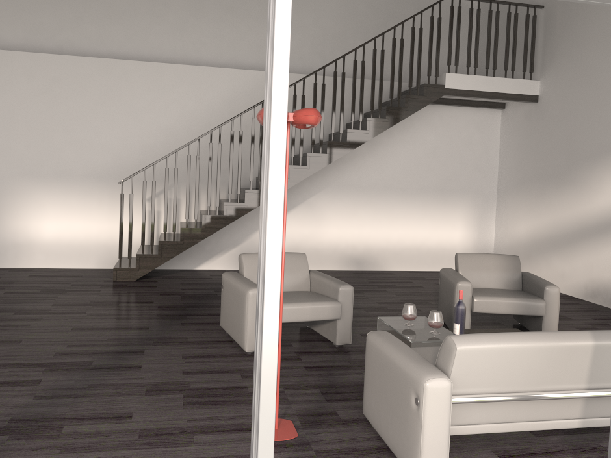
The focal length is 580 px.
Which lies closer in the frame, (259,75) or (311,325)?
(311,325)

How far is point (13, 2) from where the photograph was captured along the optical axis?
8602mm

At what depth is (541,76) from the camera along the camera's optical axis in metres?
8.38

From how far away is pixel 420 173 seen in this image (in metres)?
9.22

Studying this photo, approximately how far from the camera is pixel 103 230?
27.1 ft

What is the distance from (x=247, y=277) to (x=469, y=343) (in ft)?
9.14

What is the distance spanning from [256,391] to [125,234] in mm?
6741

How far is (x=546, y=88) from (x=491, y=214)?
7.37 feet

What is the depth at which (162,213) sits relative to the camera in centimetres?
841

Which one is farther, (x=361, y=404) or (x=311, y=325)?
(x=311, y=325)

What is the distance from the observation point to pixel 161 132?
8.30 metres

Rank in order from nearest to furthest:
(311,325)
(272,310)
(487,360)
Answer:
(272,310)
(487,360)
(311,325)

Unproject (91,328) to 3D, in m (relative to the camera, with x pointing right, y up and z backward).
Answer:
(-1.91, -0.89, -5.18)

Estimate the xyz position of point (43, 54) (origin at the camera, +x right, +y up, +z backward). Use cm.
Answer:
(-363, 242, -786)

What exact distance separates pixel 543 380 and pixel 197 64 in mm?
7848

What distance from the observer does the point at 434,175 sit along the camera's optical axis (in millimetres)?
9277

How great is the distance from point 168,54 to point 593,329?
7178mm

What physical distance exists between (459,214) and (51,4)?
23.7ft

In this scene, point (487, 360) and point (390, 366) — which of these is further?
point (390, 366)

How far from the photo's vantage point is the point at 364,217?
29.8 feet

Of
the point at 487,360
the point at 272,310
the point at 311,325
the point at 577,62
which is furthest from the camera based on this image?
the point at 577,62

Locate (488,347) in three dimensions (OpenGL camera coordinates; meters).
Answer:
(0.85, -0.55, -2.70)

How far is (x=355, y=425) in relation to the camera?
340cm
